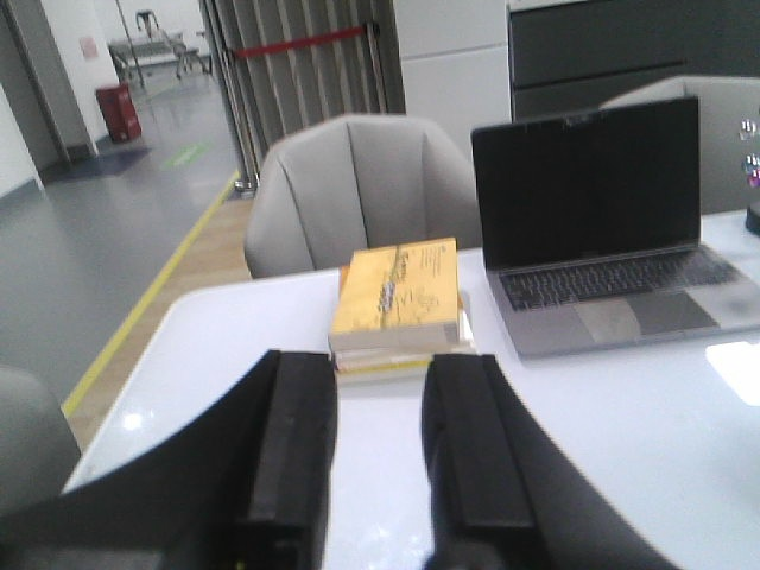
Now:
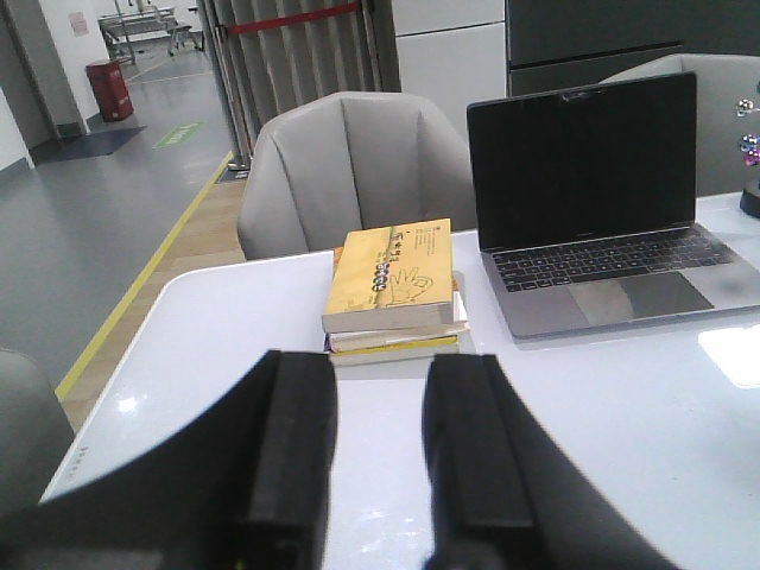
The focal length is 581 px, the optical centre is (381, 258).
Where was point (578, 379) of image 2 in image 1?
[585, 398]
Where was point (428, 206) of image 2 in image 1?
[433, 226]
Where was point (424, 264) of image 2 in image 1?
[430, 283]
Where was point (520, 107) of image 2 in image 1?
[524, 131]
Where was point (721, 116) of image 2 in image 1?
[724, 138]
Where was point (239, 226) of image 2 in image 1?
[245, 245]
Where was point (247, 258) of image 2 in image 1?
[254, 276]
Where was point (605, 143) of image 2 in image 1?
[608, 163]
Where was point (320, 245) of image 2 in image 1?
[326, 264]
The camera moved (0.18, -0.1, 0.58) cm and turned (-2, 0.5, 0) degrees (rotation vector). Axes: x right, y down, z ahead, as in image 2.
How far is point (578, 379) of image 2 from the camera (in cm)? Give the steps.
Match in image 1: (585, 398)
Lens distortion: small
Without the rotation = (585, 398) rotated by (2, -0.5, 0) degrees = (578, 376)
Parallax in y = 376 - 379 = -3 px, too small to triangulate
Depth: about 58.4 cm
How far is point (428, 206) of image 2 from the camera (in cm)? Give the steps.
Match in image 1: (433, 226)
Lens distortion: small
Without the rotation = (433, 226) rotated by (2, -0.5, 0) degrees = (428, 206)
Parallax in x = 428 - 428 = 0 px, too small to triangulate
Depth: about 115.4 cm
